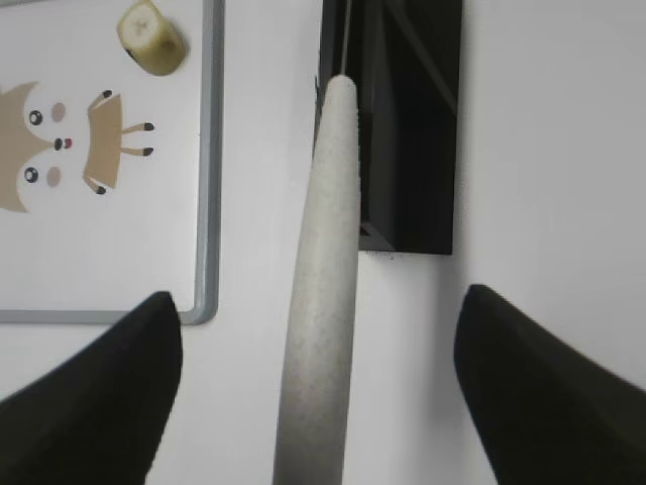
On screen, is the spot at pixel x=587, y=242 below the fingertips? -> No.
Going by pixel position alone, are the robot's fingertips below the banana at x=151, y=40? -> Yes.
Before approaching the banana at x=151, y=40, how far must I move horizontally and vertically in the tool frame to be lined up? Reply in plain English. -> It's 9.3 cm to the left and 5.0 cm up in the gripper's frame.
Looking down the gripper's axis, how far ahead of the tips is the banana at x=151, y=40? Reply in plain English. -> Close to 20.9 cm.
